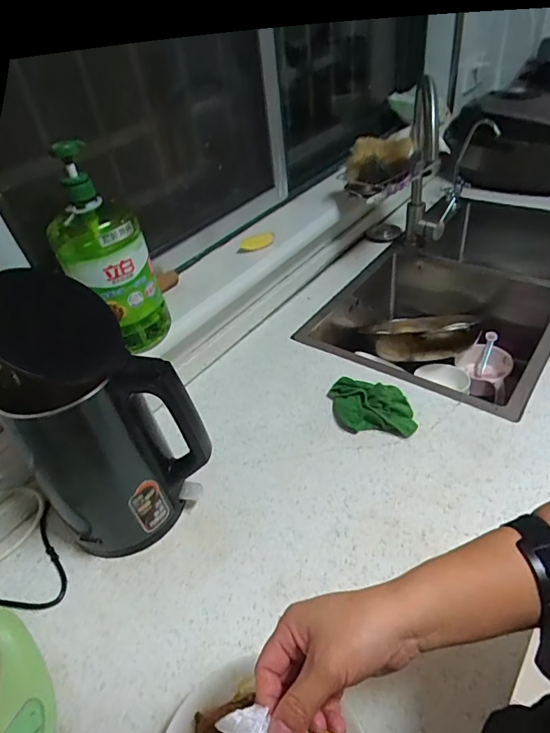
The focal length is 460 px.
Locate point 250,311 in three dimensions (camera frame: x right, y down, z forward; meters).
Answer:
(-0.046, -0.103, 0.872)

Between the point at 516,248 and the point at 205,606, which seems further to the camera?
the point at 516,248

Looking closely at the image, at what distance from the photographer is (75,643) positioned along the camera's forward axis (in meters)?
0.507

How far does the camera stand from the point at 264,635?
0.493 metres

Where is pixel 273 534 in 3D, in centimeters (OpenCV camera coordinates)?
(-0.1, 20.9, 57.8)

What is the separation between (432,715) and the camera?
43.1cm

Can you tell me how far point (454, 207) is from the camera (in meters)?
1.037

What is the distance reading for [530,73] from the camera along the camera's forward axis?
39.29 inches

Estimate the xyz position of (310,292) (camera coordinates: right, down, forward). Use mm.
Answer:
(71, -150, 938)

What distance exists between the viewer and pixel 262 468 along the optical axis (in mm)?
656

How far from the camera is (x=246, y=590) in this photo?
53.0cm

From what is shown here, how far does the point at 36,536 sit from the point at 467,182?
3.601ft

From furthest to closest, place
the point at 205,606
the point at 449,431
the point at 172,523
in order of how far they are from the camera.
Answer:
the point at 449,431 → the point at 172,523 → the point at 205,606

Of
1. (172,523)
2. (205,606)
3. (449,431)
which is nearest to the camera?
(205,606)

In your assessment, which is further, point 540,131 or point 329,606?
point 540,131

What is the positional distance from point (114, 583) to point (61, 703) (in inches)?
4.77

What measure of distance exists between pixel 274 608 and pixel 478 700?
0.691ft

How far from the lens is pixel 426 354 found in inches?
35.02

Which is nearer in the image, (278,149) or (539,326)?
(278,149)

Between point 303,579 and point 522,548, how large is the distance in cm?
27.6

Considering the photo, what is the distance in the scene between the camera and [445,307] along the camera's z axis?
3.519 ft

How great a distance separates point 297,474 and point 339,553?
0.418ft

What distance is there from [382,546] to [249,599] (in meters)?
0.166
